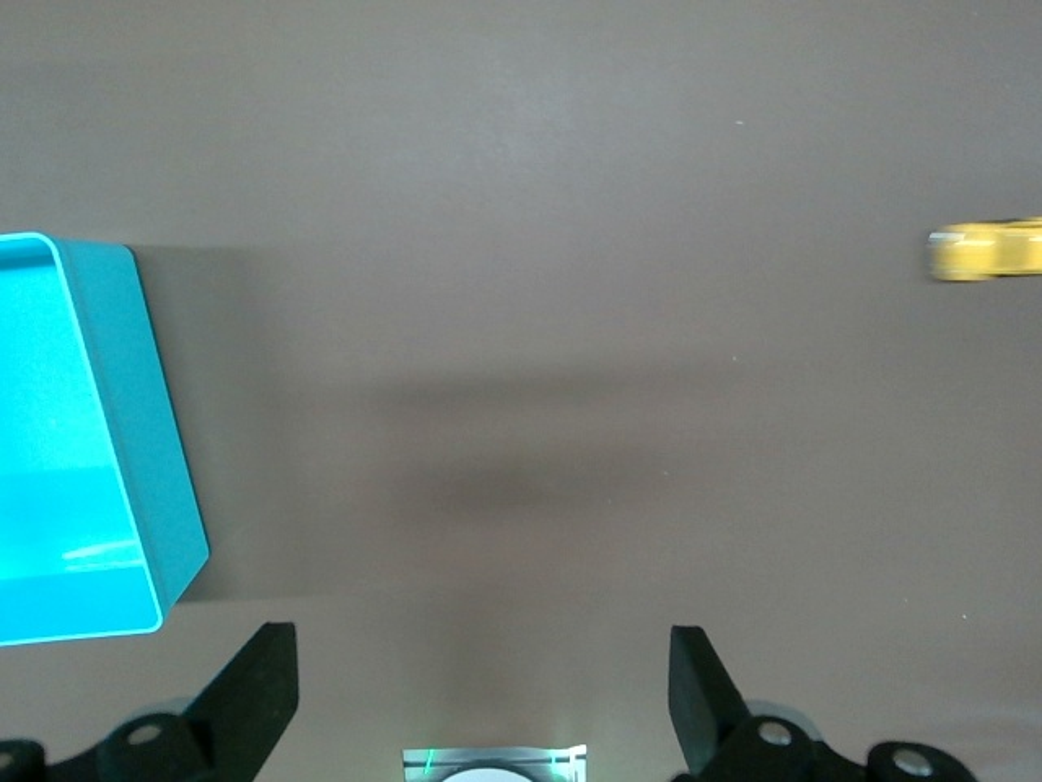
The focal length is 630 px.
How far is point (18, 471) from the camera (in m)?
0.588
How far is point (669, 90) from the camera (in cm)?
49.8
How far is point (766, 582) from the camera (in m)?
0.617
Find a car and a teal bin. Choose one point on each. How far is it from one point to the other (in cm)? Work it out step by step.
Car: at (993, 248), depth ≈ 52.7 cm
Teal bin: at (103, 538), depth ≈ 60.8 cm
Difference in the image plane ≈ 84.7 cm
Depth difference = 60.8 - 52.7 = 8.1 cm
Total distance = √(difference in the image plane² + depth difference²) = √(84.7² + 8.1²) = 85.1 cm
